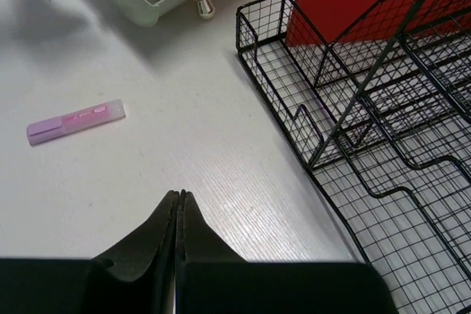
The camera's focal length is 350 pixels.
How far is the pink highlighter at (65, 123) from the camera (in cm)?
40.5
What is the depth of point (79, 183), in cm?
39.3
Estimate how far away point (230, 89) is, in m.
0.432
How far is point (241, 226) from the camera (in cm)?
36.1
